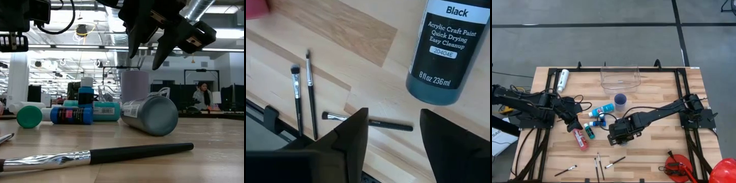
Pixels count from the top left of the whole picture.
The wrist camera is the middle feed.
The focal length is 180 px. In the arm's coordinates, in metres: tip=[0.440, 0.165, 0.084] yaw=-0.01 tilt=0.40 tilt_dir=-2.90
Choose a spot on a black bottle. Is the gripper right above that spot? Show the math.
Black bottle: pixel (452, 35)
Going straight down, the gripper lands at: (412, 84)
Gap right in the picture ≈ 0.024 m
Gap up in the picture ≈ 0.042 m
Picture right, in the arm's axes = (cos(yaw), sin(yaw)) = (cos(-0.01), sin(-0.01)) = (1.000, -0.010)
Picture up, in the arm's axes = (-sin(yaw), cos(yaw)) = (0.010, 1.000)
Move = gap right × picture right + gap up × picture up = 0.024 × (1.000, -0.010) + 0.042 × (0.010, 1.000) = (0.024, 0.042) m
Target = tip + move = (0.440, 0.165) + (0.024, 0.042) = (0.464, 0.207) m
Distance to move = √(0.024² + 0.042²) = 0.048 m
Lined up (within 0.02 m)? 0.048 ≥ 0.02, so no
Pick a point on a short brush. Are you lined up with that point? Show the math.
Short brush: pixel (390, 125)
Going straight down, the gripper lands at: (412, 84)
Gap right in the picture ≈ -0.030 m
Gap up in the picture ≈ -0.081 m
Picture right, in the arm's axes = (cos(yaw), sin(yaw)) = (cos(-0.01), sin(-0.01)) = (1.000, -0.010)
Picture up, in the arm's axes = (-sin(yaw), cos(yaw)) = (0.010, 1.000)
Move = gap right × picture right + gap up × picture up = -0.030 × (1.000, -0.010) + (-0.081) × (0.010, 1.000) = (-0.031, -0.081) m
Target = tip + move = (0.440, 0.165) + (-0.031, -0.081) = (0.409, 0.084) m
Distance to move = √((-0.031)² + (-0.081)²) = 0.087 m
Lined up (within 0.02 m)? 0.087 ≥ 0.02, so no
